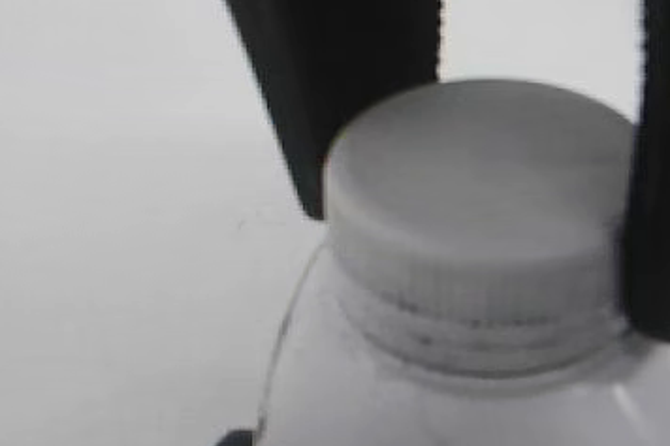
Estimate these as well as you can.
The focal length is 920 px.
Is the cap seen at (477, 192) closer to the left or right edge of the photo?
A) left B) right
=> B
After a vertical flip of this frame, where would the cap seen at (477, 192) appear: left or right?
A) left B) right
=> B
